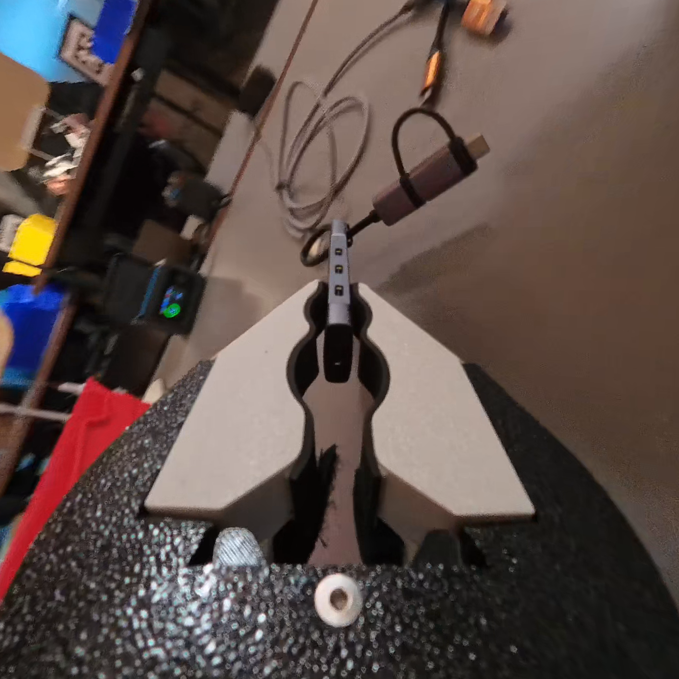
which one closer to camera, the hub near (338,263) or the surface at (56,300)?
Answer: The hub near (338,263) is the nearer one.
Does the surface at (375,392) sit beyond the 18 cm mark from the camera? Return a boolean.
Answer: false
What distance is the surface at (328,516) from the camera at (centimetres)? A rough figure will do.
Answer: Close to 19 cm.
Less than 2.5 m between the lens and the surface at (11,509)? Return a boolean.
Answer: true
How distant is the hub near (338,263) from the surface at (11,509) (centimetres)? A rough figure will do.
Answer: About 216 cm.
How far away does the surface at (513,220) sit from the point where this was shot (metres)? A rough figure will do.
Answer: It's 0.16 m away.
